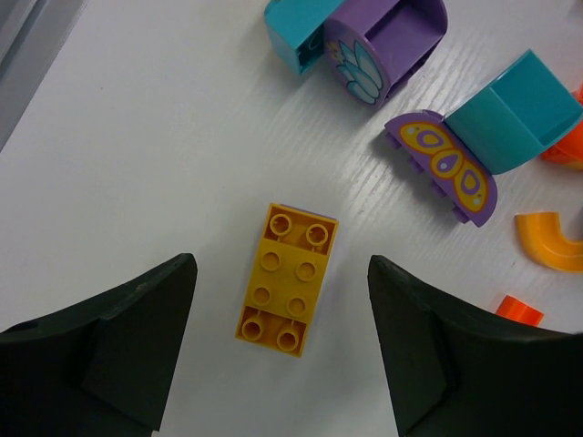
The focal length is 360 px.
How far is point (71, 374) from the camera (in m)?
0.069
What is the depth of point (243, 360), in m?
0.199
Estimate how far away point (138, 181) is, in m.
0.201
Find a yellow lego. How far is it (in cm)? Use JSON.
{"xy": [296, 241], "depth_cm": 16.0}
